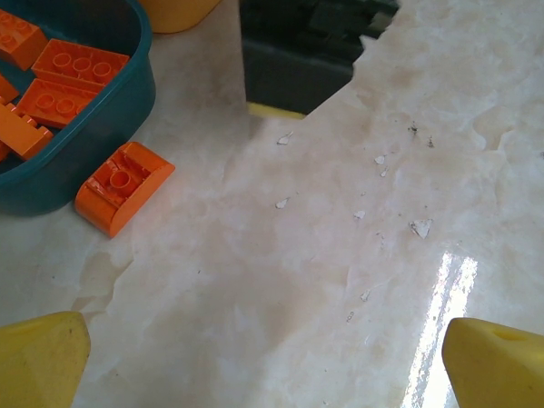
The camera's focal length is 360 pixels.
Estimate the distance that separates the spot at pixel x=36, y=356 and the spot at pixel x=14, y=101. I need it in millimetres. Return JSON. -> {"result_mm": 267}
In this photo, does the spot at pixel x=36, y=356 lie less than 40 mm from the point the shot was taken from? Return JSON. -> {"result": false}
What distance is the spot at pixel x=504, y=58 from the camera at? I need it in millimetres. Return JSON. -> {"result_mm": 313}
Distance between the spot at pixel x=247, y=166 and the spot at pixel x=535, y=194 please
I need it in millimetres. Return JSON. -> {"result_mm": 210}
